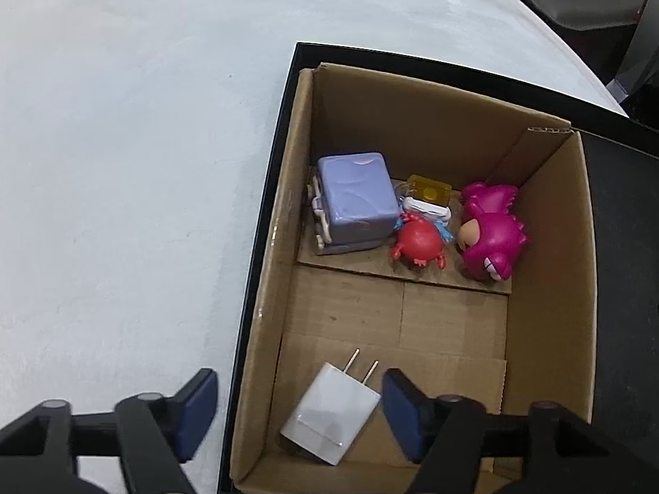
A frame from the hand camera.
Question: Of the left or right border of the picture, which does the white cloth at (72, 176) sit nearer to?
Answer: left

Question: With a dark bar growing down from the image's top, would the red crab stay uncovered longer than the white plug charger?
Answer: no

Question: If this picture were projected onto a screen, which side would the cardboard box at (558, 257) be on for the audience in front: left or right?
Answer: right

